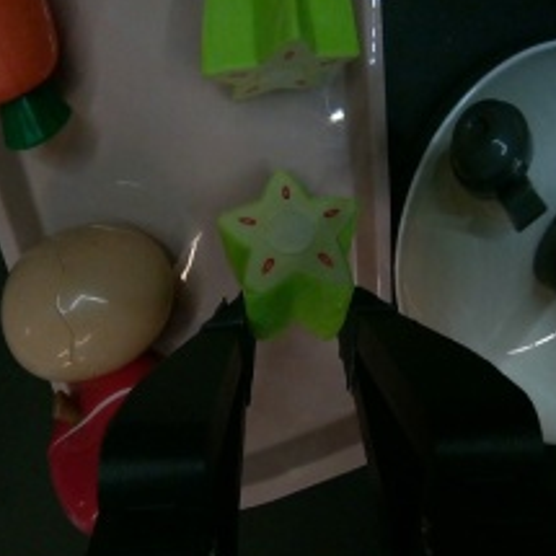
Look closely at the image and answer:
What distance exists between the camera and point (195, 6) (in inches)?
6.49

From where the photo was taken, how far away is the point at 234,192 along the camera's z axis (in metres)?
0.19

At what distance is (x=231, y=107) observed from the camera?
0.18 meters

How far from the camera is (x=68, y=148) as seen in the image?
176 millimetres

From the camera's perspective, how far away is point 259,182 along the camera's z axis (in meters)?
0.19

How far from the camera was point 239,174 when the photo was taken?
0.19 m
